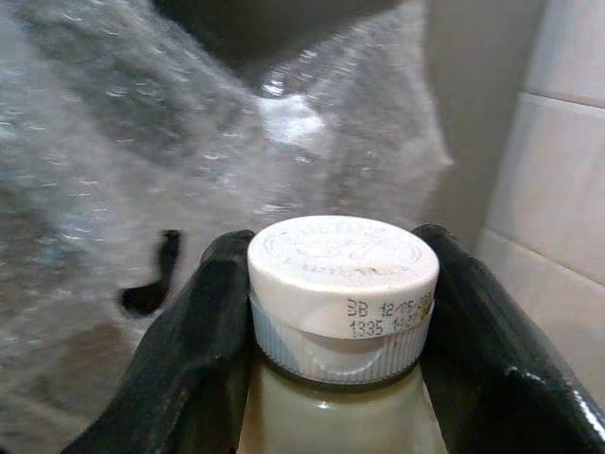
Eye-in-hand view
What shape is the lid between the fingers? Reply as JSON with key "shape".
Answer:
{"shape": "short round cylinder"}
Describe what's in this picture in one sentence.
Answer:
Two dark gripper fingers hold a bottle with a white, date-stamped cap, with crumpled clear plastic behind it and light tiles on the right.
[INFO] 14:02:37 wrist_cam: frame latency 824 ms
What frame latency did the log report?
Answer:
824 ms
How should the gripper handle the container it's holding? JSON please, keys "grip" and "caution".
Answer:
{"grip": "steady, moderate squeeze from both sides", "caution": "keep it upright and avoid twisting the lid"}
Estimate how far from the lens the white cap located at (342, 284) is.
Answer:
about 60 millimetres
